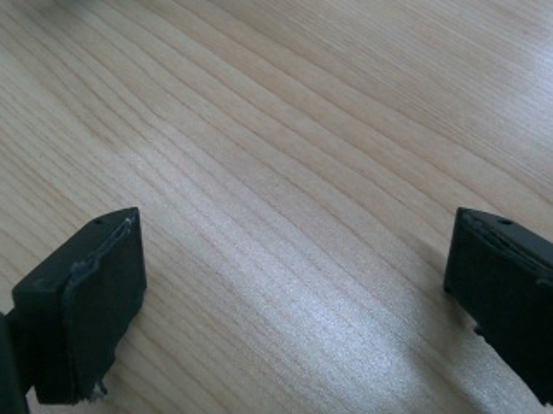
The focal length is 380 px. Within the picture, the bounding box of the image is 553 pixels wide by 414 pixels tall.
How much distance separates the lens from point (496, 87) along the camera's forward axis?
0.458 ft

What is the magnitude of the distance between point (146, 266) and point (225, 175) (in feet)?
0.120

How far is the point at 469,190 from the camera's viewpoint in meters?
0.119

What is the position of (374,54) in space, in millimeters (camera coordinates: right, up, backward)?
(38, 59, -147)

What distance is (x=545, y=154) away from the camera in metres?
0.126

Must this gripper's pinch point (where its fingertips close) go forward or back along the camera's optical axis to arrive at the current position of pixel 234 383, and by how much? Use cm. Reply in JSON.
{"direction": "back", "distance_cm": 2.2}

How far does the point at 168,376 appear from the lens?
91 mm

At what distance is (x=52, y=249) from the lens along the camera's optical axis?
0.344 feet

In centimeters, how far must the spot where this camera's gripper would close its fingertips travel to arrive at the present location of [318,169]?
2.2

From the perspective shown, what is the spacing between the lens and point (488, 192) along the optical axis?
0.388 ft

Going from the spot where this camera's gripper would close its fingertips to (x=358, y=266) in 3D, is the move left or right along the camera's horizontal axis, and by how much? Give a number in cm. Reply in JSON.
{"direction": "right", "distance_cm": 1.8}

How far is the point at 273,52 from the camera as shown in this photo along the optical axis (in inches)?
5.74

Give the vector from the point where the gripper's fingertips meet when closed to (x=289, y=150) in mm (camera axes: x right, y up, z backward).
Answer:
(0, 25, -11)

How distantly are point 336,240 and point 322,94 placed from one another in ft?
0.187

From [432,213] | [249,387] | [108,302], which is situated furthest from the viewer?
[432,213]

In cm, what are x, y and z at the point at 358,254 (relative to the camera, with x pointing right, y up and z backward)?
(2.3, -1.3, -10.8)

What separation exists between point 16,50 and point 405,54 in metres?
0.153

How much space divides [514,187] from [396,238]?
0.142ft

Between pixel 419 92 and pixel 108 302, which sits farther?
pixel 419 92

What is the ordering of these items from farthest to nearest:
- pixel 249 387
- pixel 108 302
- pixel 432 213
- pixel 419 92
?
pixel 419 92
pixel 432 213
pixel 249 387
pixel 108 302

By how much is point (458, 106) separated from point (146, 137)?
0.110 meters

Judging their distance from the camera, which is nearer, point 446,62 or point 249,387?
point 249,387

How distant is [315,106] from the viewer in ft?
0.437

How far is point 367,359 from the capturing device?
0.094m

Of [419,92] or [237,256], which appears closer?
[237,256]

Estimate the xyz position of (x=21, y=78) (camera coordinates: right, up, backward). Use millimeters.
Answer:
(-96, 49, -137)

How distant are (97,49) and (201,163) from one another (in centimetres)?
7.1
